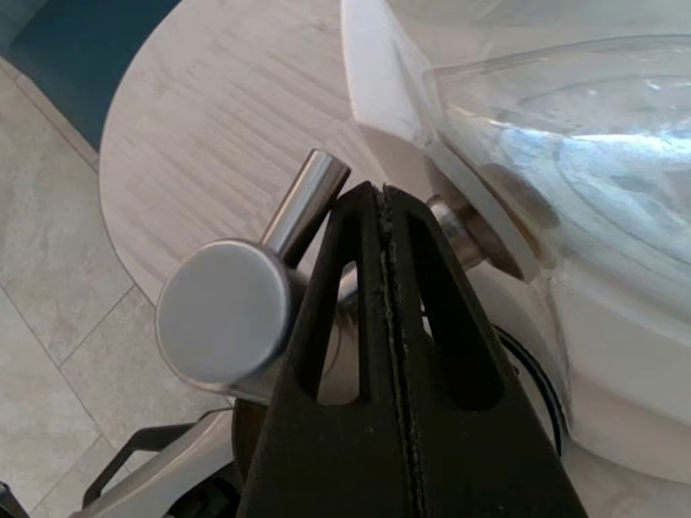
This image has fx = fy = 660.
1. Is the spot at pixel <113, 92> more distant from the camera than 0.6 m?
Yes
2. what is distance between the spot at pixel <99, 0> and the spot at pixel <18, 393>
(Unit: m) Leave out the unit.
0.880
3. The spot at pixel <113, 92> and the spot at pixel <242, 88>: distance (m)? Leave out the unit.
0.577
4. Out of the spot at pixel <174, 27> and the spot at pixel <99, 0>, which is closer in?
spot at pixel <174, 27>
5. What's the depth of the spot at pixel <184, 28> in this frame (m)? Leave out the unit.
0.485
